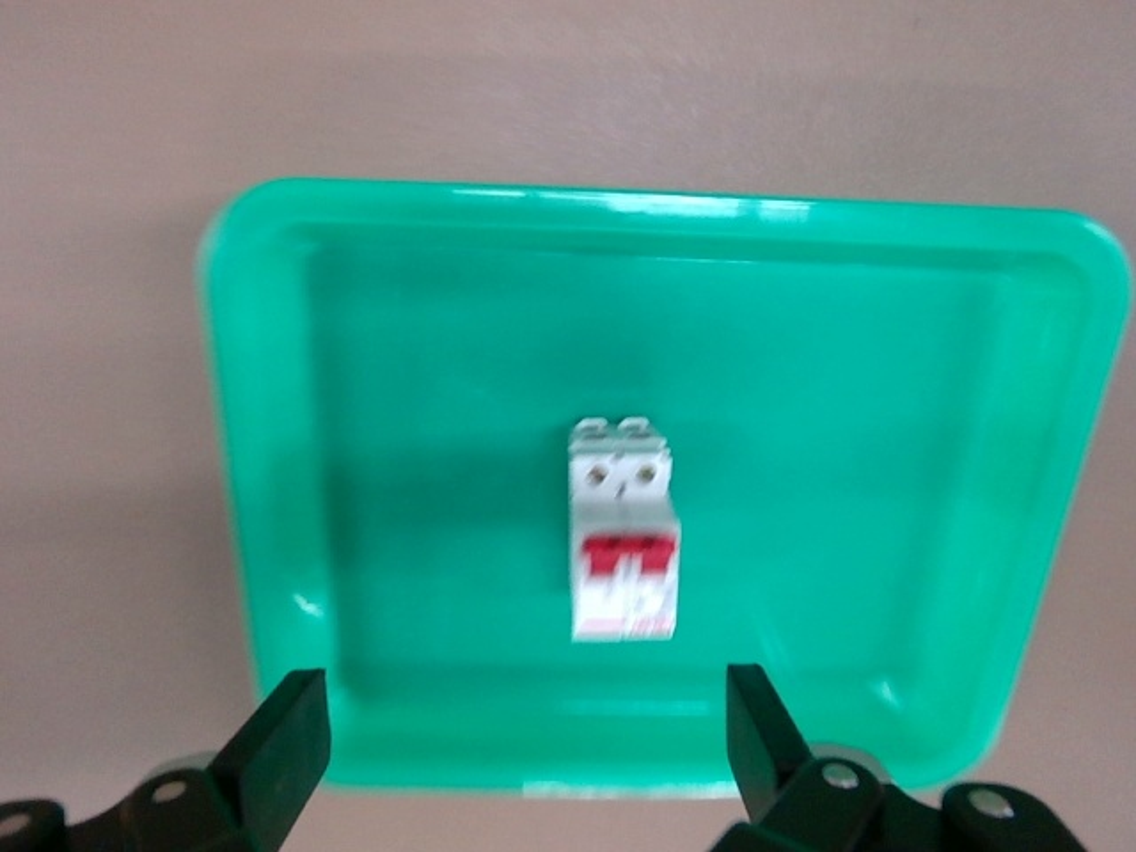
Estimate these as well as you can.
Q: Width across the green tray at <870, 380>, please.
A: 32.6 cm.
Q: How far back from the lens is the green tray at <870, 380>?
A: 28.6 cm.
